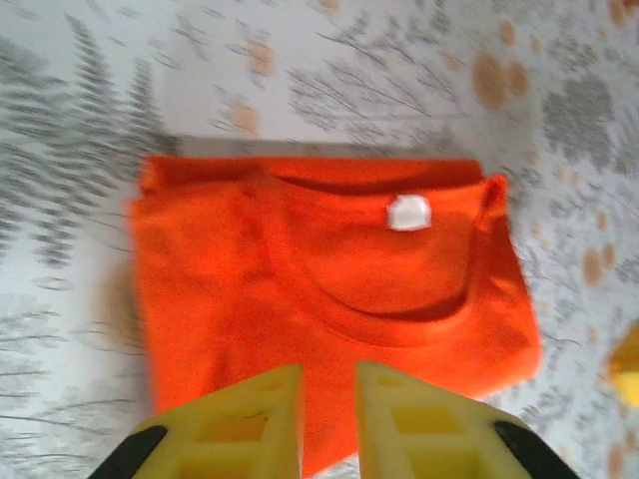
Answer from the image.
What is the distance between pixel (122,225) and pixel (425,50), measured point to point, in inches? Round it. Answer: about 9 inches
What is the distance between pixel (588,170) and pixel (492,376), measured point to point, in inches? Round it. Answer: about 11 inches
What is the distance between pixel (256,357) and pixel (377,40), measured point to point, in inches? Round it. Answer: about 8 inches
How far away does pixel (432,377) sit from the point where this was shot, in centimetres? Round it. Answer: about 21 centimetres
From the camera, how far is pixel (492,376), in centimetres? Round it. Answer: about 23 centimetres
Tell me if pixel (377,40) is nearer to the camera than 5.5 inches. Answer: no
